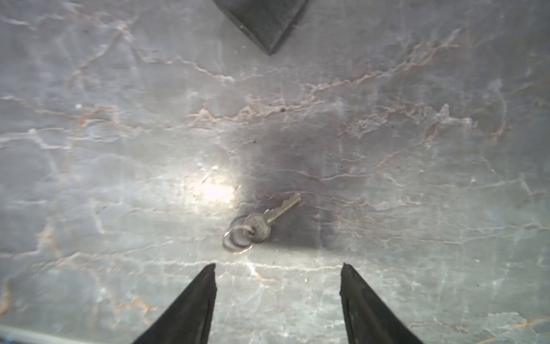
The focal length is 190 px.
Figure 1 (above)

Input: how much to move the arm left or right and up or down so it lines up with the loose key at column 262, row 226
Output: Left by 0.8 centimetres, up by 0.3 centimetres
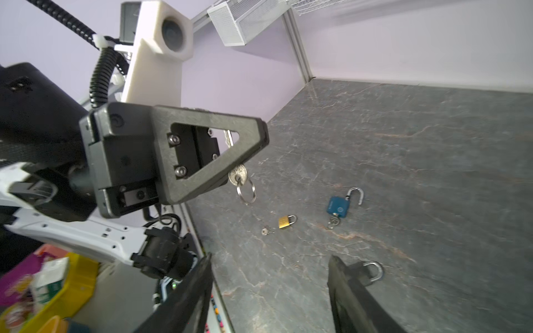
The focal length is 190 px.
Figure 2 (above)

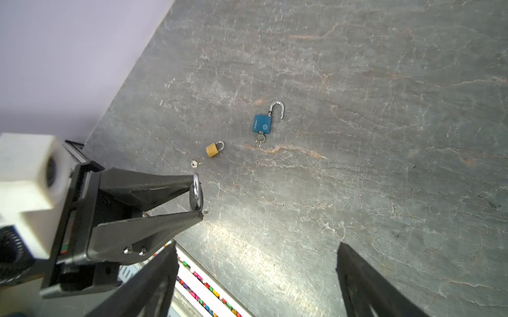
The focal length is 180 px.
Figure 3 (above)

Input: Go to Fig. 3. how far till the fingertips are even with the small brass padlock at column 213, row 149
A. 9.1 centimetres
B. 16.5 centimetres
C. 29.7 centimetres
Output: C
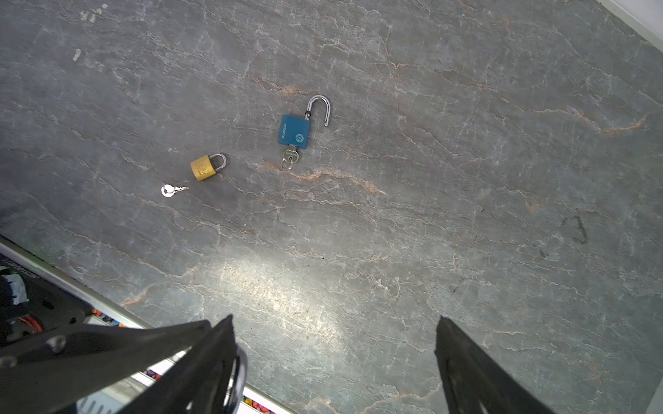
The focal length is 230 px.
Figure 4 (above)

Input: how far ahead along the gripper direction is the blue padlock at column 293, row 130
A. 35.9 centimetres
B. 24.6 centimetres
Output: B
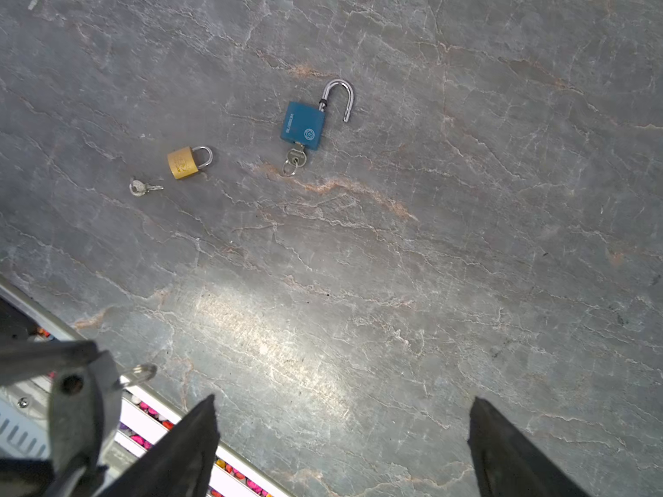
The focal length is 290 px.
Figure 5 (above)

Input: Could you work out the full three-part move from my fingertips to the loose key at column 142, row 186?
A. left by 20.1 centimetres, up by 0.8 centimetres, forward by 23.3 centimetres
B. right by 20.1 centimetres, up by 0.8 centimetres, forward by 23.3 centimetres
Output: A
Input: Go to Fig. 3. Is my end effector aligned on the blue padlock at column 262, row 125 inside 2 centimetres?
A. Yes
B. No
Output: B
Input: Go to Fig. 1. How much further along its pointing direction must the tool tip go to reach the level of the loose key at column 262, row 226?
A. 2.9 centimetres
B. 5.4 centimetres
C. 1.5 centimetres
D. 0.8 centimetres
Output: A
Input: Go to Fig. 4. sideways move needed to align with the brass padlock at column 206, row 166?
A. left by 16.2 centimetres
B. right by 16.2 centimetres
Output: A
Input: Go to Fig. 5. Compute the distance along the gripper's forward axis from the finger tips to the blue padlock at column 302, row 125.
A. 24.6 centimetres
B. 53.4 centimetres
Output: A
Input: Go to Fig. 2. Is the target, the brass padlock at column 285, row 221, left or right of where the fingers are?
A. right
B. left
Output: A
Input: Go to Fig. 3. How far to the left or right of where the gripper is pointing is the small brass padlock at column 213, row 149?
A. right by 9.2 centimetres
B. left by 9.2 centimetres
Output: B
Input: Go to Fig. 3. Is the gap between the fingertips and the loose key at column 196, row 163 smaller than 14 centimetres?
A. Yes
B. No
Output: B
